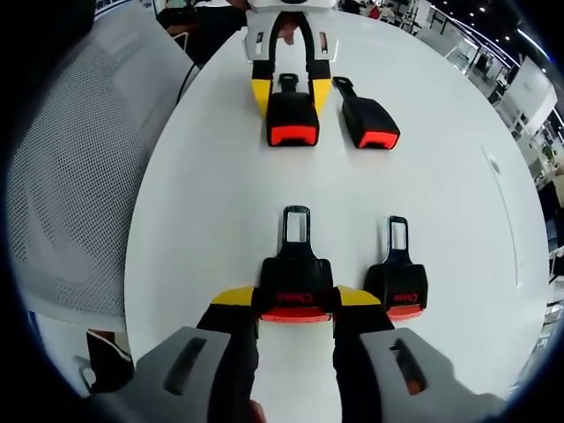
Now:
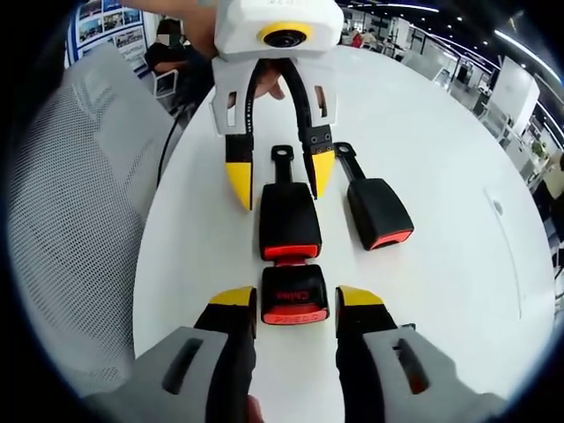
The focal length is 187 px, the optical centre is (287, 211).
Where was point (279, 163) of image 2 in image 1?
[285, 83]
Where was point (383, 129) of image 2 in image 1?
[382, 76]
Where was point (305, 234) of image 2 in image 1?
[306, 121]
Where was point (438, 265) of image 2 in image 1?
[428, 181]
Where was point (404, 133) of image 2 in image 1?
[403, 83]
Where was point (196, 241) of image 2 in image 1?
[210, 137]
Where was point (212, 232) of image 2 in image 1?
[225, 129]
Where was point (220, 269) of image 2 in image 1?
[229, 154]
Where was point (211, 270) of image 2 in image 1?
[221, 156]
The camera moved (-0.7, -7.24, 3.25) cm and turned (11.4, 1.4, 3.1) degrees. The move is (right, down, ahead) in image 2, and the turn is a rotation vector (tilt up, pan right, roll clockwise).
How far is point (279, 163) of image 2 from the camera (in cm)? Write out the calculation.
Same point in image 1: (285, 83)
Lens distortion: too large to triangulate
Depth by eye ≈ 21.9 cm
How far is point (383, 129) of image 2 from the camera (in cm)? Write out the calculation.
Same point in image 1: (382, 76)
Lens distortion: too large to triangulate
Depth by eye ≈ 29.4 cm
